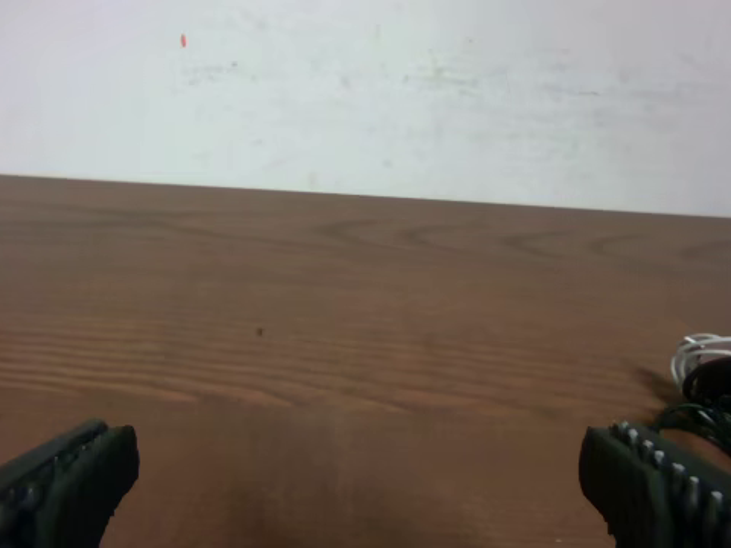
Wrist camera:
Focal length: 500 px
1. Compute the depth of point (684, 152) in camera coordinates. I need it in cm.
about 58.9 centimetres
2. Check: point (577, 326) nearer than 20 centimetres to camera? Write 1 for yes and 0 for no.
0
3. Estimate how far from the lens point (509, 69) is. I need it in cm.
about 54.1 centimetres
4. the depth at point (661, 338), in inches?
about 15.9 inches
